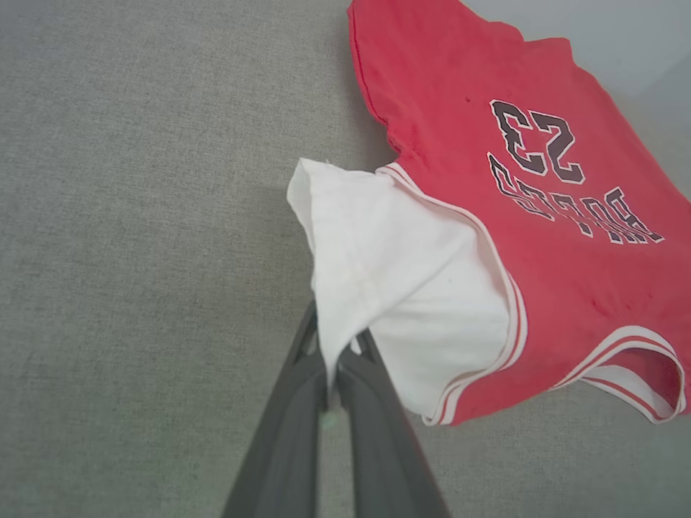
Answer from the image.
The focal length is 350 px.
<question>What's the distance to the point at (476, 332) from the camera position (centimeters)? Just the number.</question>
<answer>14.2</answer>
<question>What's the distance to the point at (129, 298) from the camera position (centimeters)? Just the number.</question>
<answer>18.1</answer>
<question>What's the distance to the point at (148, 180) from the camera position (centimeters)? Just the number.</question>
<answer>20.4</answer>
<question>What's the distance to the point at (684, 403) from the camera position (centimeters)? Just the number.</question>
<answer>26.4</answer>
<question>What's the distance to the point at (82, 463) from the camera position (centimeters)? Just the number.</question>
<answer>15.7</answer>
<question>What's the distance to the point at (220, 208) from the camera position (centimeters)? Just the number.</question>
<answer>21.0</answer>
